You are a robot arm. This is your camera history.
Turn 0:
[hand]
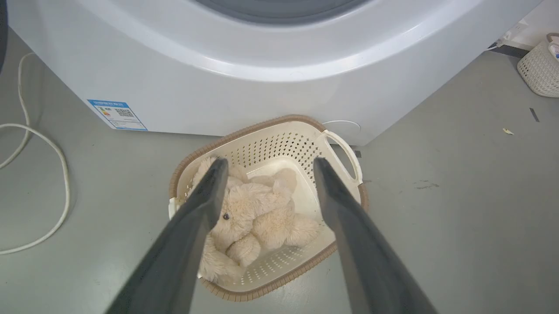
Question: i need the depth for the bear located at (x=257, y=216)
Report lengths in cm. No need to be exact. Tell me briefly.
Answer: Maybe 35 centimetres.

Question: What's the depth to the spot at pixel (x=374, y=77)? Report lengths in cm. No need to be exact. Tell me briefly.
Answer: Around 32 centimetres.

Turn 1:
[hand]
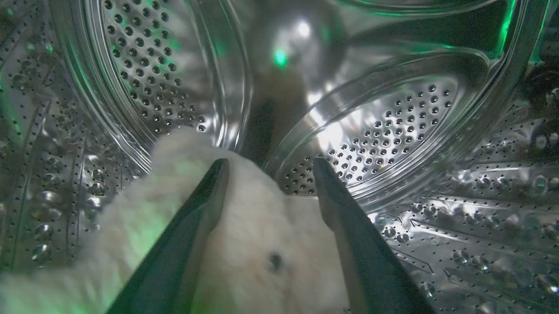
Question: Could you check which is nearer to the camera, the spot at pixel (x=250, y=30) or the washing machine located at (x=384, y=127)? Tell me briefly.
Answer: The spot at pixel (x=250, y=30) is closest.

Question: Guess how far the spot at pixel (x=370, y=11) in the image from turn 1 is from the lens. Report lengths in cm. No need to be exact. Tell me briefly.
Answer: Roughly 24 centimetres.

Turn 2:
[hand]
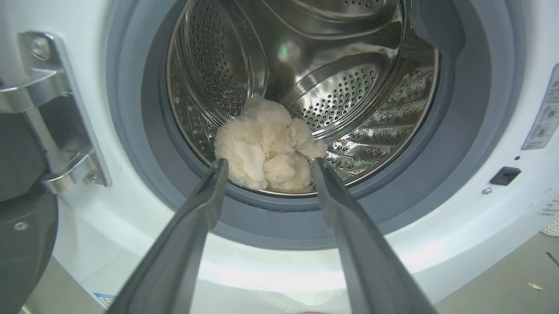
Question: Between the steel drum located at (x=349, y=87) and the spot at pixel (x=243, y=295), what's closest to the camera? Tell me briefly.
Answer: I'd say the spot at pixel (x=243, y=295).

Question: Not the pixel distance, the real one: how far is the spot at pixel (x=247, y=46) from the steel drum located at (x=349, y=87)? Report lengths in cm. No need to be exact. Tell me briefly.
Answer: ~28 centimetres

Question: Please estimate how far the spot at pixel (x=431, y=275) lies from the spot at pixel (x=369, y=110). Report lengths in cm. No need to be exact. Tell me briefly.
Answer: I get 40 centimetres.

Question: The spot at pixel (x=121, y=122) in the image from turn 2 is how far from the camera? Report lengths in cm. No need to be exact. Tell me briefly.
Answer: Around 17 centimetres.

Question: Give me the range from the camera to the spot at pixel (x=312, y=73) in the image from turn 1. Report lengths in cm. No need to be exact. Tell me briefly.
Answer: Approximately 27 centimetres.

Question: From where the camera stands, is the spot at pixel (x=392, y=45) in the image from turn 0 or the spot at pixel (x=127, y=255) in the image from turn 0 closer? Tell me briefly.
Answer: The spot at pixel (x=392, y=45) in the image from turn 0 is nearer.

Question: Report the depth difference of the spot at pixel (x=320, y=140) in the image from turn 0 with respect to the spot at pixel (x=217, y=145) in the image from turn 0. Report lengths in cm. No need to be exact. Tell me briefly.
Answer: Around 6 centimetres deeper.

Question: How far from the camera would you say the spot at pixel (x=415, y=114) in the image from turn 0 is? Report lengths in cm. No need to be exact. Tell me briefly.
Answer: I'd say 66 centimetres.

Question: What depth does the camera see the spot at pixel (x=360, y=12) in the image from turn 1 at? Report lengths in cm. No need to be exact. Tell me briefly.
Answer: Somewhere near 24 centimetres.

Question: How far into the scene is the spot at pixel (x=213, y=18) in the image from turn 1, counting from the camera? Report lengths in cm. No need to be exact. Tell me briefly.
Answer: Maybe 23 centimetres.

